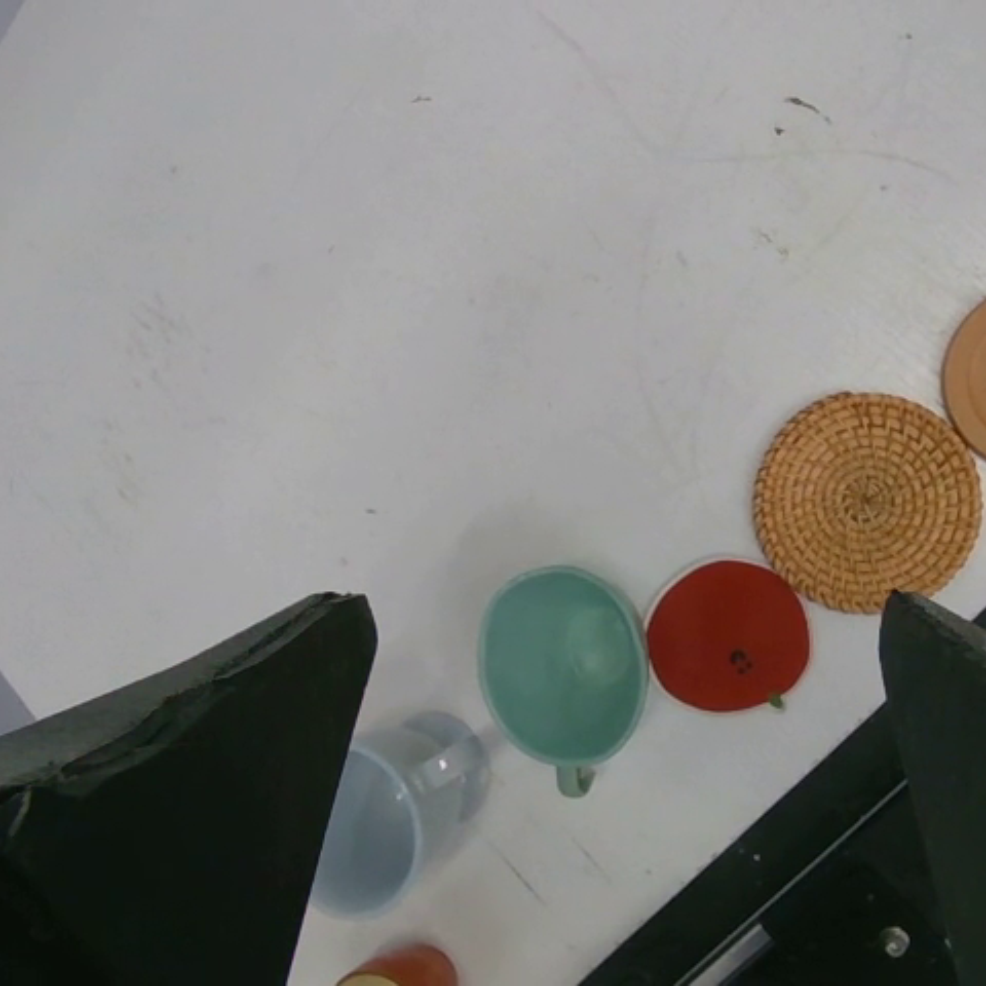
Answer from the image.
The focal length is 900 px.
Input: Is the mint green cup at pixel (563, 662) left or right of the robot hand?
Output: left
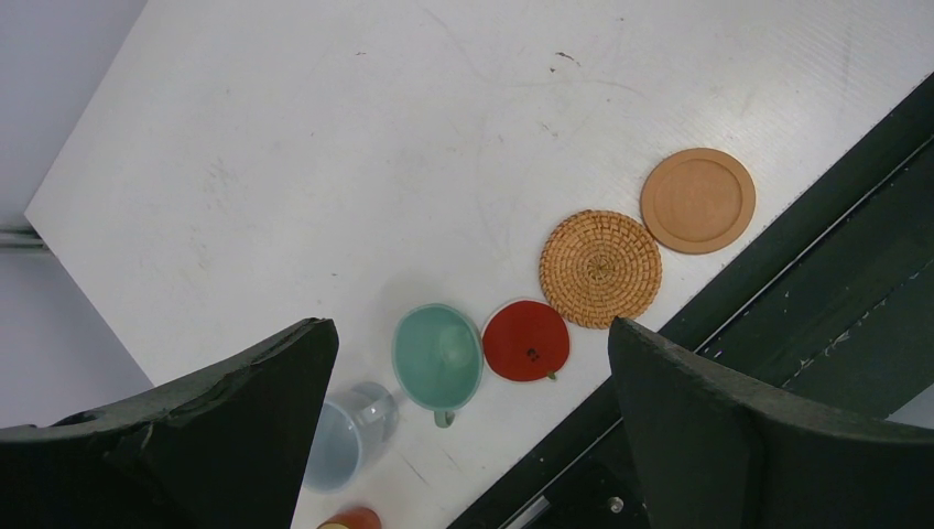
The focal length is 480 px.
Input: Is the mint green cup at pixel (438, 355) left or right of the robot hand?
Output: left
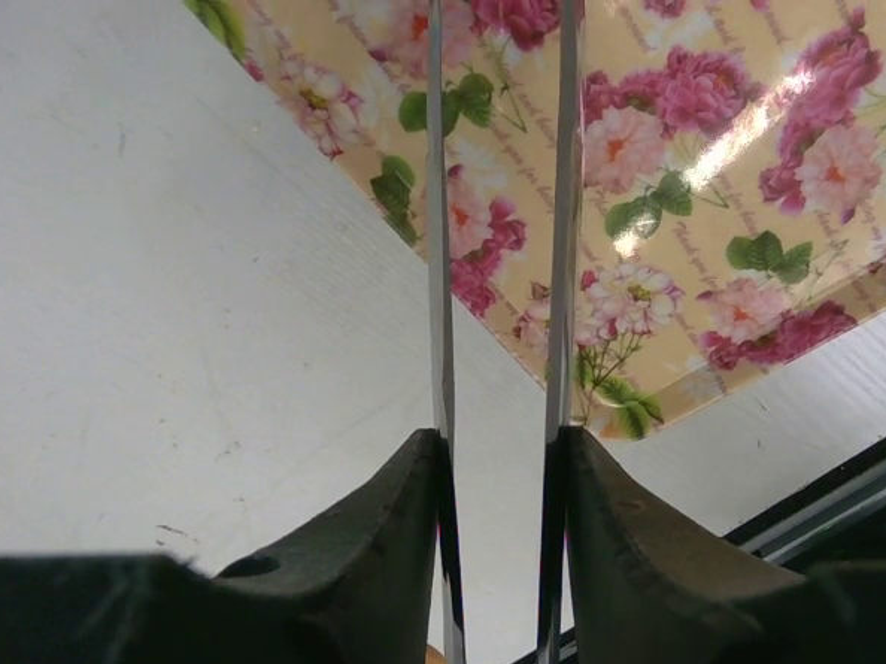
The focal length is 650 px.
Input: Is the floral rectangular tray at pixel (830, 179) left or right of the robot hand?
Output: right
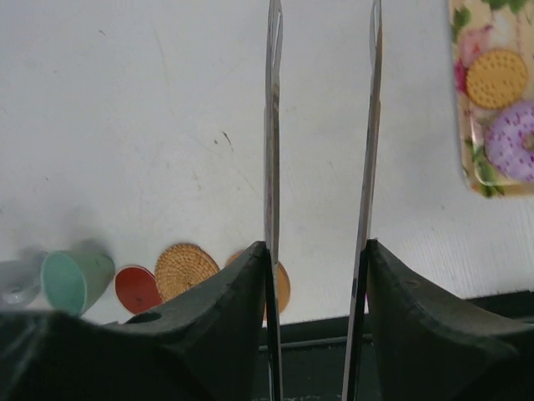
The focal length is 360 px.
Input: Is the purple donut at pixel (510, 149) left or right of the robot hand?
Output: right
